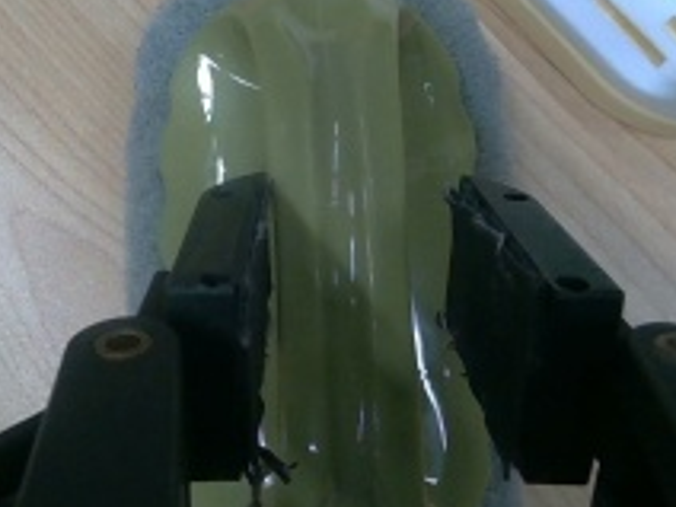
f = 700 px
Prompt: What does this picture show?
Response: A black two-fingered gripper is positioned around the raised handle of a translucent green object with a grey fuzzy base, on a light wood-grain surface.

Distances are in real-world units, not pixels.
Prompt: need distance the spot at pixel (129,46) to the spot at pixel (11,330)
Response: Around 7.1 centimeters

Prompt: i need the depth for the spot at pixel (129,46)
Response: Around 15.9 centimeters

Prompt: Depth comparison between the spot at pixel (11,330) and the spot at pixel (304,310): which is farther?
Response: The spot at pixel (11,330)

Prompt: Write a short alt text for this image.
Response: Black gripper jaws on either side of a green-handled scrubber on a table.

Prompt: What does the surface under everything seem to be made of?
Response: Wood or wood-effect laminate

